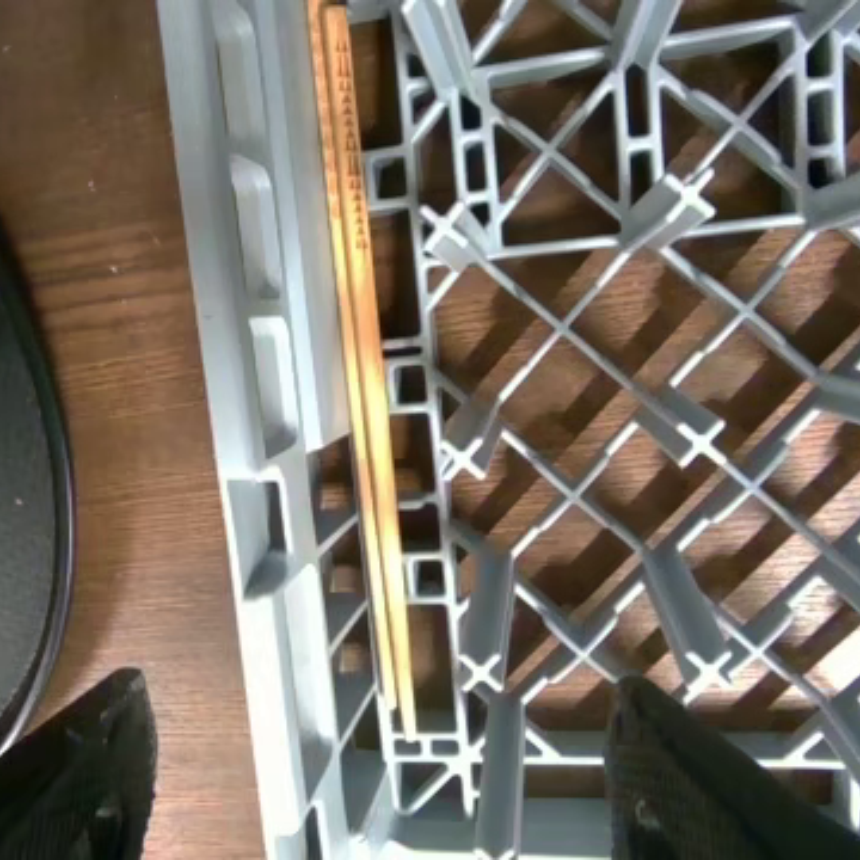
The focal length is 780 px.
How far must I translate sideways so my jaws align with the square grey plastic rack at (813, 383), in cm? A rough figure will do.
14 cm to the right
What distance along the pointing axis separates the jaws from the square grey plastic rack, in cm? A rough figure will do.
~15 cm
